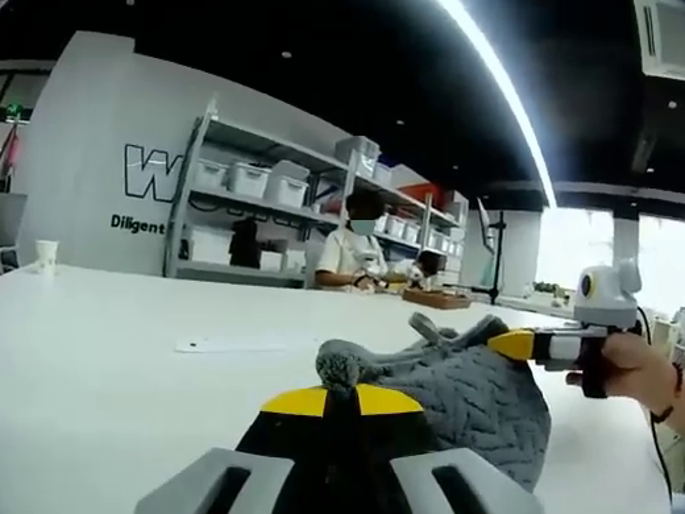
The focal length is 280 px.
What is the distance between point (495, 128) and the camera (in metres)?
2.860

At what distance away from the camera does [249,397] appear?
0.249 m

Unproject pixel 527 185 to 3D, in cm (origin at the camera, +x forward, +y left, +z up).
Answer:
(416.6, -337.8, 132.5)

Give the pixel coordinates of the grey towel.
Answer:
[457,401]

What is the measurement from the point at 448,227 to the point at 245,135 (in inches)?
138.28

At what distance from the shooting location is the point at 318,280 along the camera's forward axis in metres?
1.588

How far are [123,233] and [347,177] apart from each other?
214.8 centimetres

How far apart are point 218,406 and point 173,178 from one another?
8.207 feet

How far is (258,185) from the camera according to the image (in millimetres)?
2062

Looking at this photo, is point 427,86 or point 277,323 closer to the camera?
point 277,323

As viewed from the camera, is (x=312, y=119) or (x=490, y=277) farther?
(x=312, y=119)

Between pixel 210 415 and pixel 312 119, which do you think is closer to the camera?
pixel 210 415

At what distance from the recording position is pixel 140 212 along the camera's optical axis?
1934 mm

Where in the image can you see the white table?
[82,381]

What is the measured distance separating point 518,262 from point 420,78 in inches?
143.91

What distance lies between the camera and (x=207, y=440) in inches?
6.41

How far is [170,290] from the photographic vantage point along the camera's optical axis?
62.1 centimetres

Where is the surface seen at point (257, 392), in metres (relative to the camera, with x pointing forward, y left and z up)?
(0.265, 0.091, -0.144)

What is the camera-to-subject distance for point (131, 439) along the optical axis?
0.414ft
